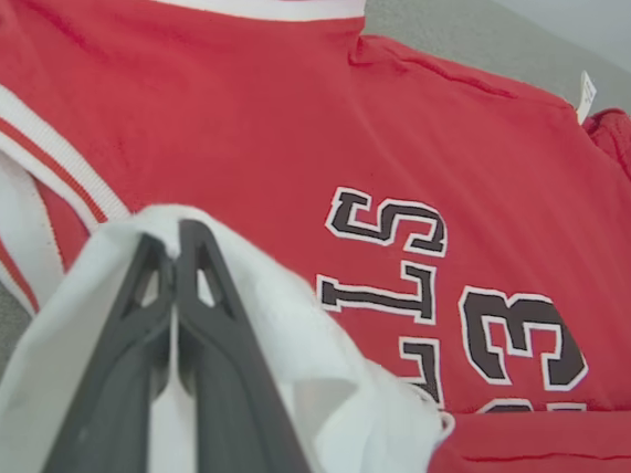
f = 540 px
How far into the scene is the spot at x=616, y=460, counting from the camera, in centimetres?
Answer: 26.0 centimetres.
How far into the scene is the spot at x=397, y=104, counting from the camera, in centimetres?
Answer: 26.4 centimetres.
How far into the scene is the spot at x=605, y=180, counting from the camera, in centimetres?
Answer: 37.7 centimetres.
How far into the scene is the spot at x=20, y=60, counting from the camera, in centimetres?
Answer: 13.0 centimetres.
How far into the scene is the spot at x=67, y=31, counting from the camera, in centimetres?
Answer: 15.0 centimetres.
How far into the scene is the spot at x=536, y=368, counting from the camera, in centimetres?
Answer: 27.1 centimetres.
